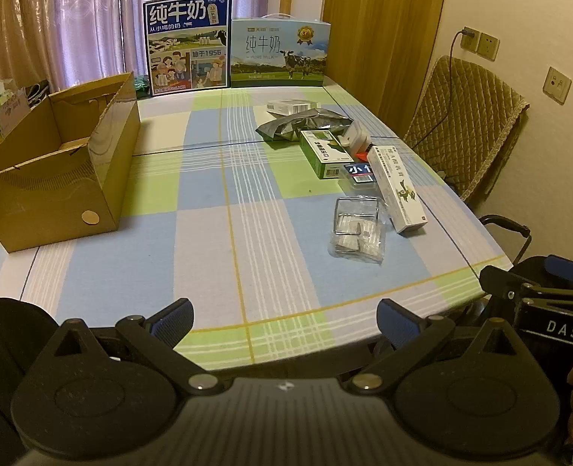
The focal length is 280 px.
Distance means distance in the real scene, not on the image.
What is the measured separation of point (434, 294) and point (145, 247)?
0.352 meters

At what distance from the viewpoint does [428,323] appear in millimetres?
89

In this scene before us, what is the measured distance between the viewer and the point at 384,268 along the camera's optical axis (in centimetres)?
31.9

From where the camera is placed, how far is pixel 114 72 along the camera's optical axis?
1246mm

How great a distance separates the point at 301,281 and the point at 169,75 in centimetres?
66.5

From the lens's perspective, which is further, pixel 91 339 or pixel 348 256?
pixel 348 256

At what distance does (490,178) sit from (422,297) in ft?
2.556

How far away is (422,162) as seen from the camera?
0.514 metres

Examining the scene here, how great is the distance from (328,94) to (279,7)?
0.677 metres

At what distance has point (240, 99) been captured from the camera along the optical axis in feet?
2.124

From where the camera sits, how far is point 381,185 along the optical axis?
37.9 centimetres

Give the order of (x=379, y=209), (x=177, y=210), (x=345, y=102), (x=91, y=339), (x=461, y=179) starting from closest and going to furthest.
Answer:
(x=91, y=339)
(x=177, y=210)
(x=379, y=209)
(x=345, y=102)
(x=461, y=179)

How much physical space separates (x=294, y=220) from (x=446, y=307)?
0.221 m

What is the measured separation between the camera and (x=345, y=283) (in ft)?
0.991

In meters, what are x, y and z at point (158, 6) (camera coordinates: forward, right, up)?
(0.469, -0.318, 0.559)

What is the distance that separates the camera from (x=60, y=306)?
9.26 inches

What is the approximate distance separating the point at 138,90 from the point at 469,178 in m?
1.062

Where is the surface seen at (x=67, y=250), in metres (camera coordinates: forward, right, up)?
(0.288, -0.290, -0.024)

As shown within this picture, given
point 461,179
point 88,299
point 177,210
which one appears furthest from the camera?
point 461,179

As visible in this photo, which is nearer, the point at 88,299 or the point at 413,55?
the point at 88,299

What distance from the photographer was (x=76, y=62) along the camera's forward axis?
1079 mm

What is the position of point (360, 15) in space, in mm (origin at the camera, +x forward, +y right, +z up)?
(723, 252, 742)

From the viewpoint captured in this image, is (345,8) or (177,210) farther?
(345,8)
